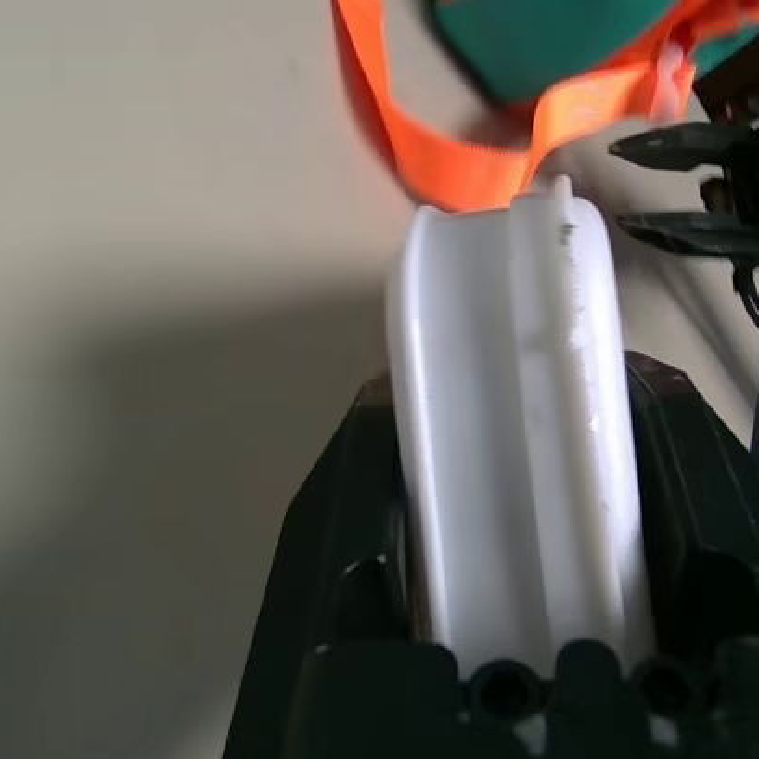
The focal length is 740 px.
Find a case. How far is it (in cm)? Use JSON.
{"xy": [513, 440], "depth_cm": 8.6}
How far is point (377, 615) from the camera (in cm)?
7.8
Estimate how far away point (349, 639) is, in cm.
7.2
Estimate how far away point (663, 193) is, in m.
0.464
